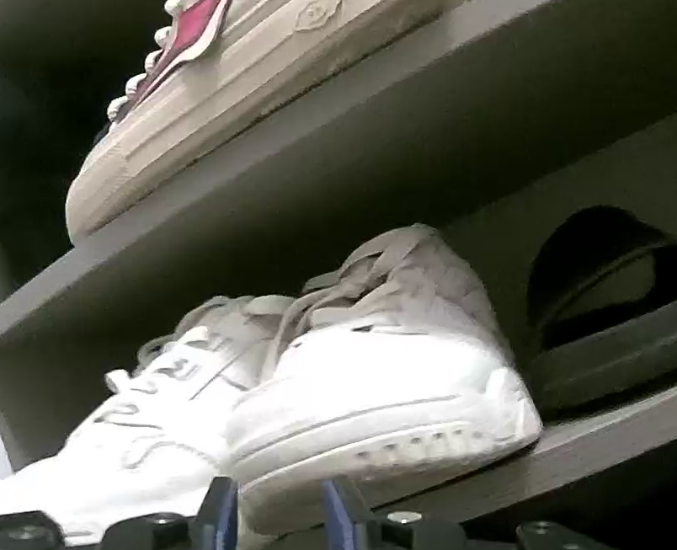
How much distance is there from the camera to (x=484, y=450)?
21.3 centimetres

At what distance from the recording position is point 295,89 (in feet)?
0.87

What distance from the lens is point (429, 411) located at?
8.33 inches

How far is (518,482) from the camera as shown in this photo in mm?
220

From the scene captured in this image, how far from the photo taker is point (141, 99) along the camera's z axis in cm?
30.3

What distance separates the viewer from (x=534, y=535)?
0.09m

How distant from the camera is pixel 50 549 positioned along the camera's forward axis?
0.08 metres

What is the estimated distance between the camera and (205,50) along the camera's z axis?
27.4 cm

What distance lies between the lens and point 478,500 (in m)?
0.22
